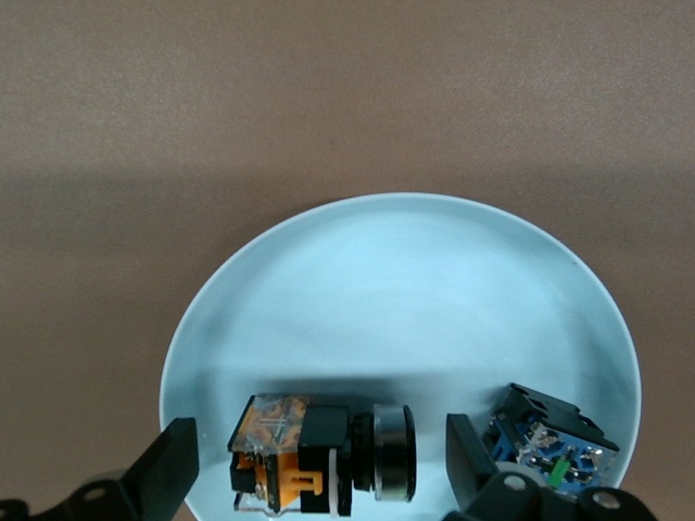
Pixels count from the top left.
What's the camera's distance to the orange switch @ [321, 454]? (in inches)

5.7

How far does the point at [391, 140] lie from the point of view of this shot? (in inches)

6.0

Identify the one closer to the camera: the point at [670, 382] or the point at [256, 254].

point at [256, 254]

